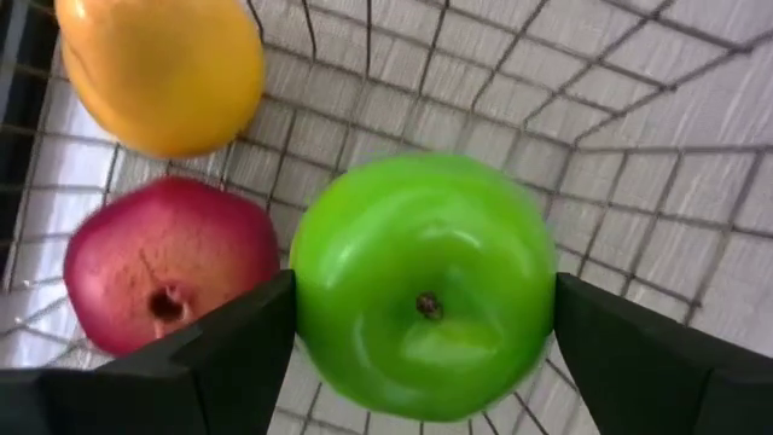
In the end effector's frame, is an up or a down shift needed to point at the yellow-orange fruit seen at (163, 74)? up
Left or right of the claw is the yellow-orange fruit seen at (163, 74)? left
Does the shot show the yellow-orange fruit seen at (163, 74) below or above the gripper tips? Above.
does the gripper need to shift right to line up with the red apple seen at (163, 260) No.
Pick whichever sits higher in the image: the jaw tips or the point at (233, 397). The jaw tips.
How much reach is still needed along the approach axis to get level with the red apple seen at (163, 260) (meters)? 0.023
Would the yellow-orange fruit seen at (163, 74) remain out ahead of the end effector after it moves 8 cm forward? No.
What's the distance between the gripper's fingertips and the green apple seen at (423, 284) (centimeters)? 1.5
